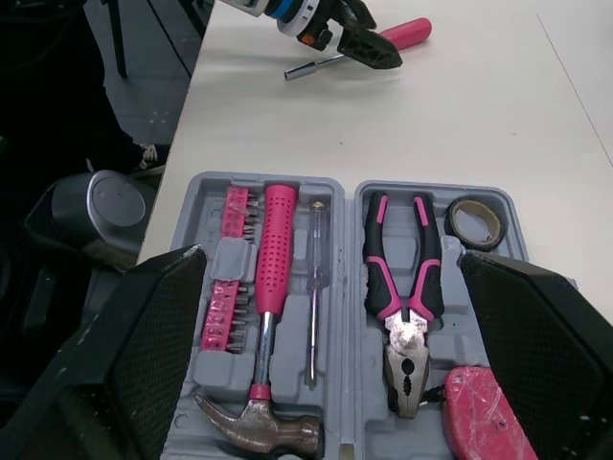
**From where this photo was taken, how far away is the pink-and-black pliers located at 408,356? A rough figure will do.**
Approximately 22 cm.

**From the camera's point of view, is the dark tape roll located at 476,221 or the pink tape measure located at 485,418 farther away?**
That would be the dark tape roll.

**If I'm looking through this camera, how far away is the pink-handled hammer located at 265,288? A rough figure will do.**
Approximately 24 cm.

